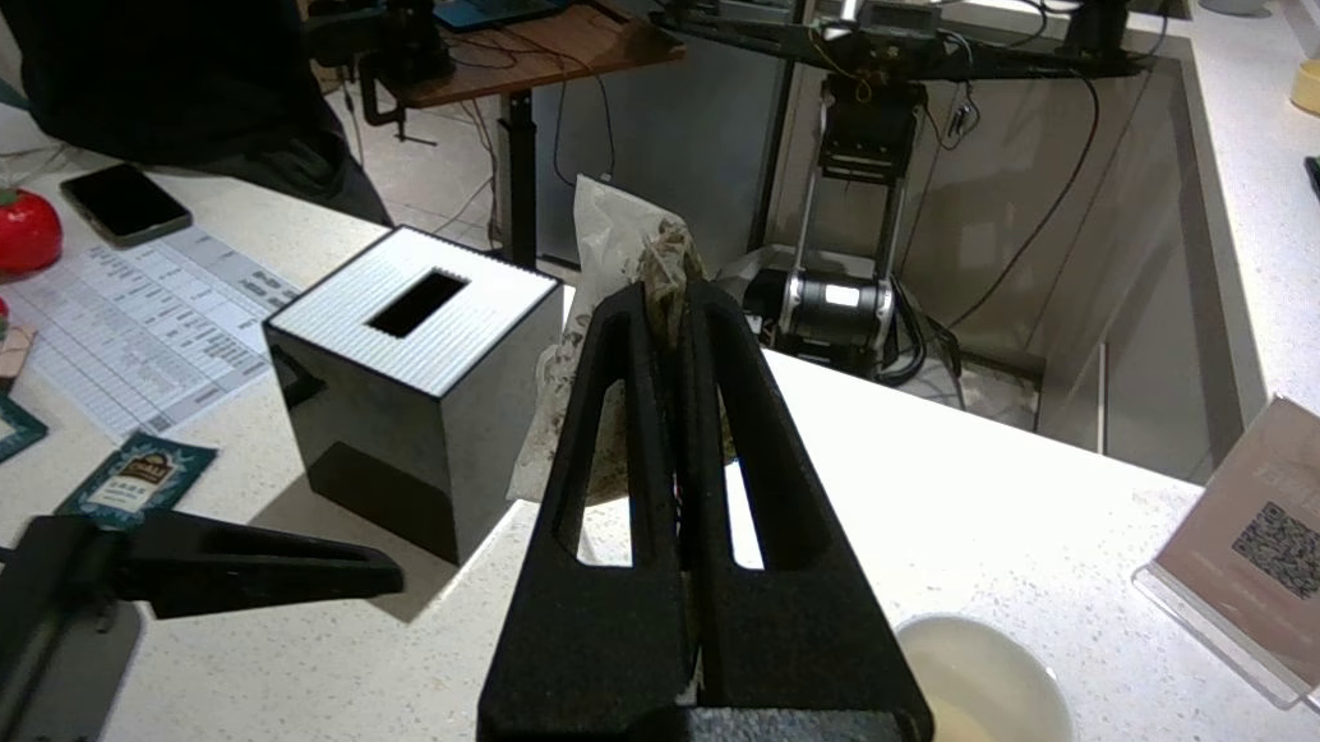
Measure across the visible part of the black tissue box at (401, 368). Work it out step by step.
Actual size: about 19.8 cm
Opposite edges: (353, 513), (444, 239)
Size in the image = sqrt((444 - 353)^2 + (513 - 239)^2) = 289 px
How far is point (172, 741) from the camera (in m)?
0.451
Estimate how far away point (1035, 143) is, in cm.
147.5
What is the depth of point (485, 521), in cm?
54.1
